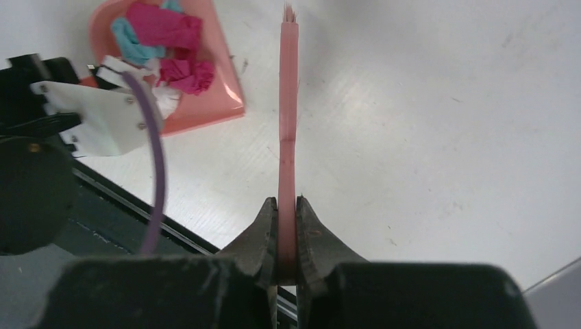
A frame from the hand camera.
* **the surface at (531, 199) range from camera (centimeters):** 35.4
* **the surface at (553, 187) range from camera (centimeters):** 34.5
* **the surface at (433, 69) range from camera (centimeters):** 30.3
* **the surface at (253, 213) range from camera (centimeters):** 39.5
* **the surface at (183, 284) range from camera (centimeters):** 3.3
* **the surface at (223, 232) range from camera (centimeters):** 41.3
